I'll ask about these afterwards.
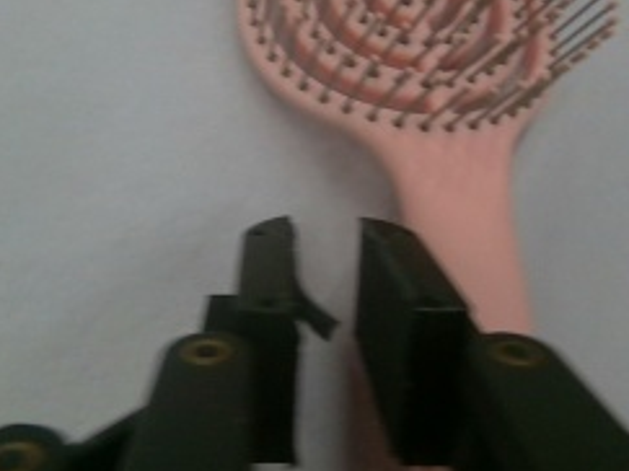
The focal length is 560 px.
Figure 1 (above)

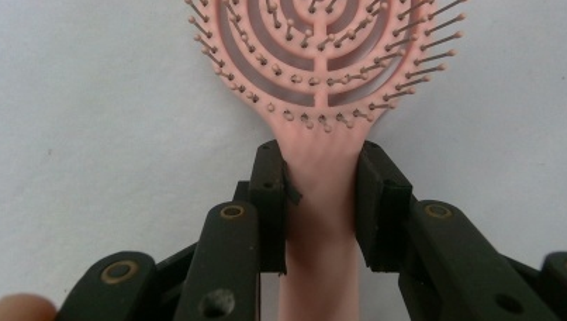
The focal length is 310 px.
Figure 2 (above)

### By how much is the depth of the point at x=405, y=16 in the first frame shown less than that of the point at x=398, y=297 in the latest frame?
2.4 centimeters

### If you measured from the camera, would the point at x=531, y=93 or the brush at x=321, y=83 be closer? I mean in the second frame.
the brush at x=321, y=83

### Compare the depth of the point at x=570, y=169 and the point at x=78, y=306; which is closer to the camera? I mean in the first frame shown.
the point at x=78, y=306

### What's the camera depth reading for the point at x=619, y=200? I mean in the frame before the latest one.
14.1 centimeters

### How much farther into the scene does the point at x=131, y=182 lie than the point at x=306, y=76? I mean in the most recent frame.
2.8 centimeters

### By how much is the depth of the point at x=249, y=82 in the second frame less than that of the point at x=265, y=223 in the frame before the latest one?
3.0 centimeters

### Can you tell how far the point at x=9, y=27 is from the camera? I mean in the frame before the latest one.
11.9 centimeters

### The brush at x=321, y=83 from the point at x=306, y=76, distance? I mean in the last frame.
0.5 centimeters

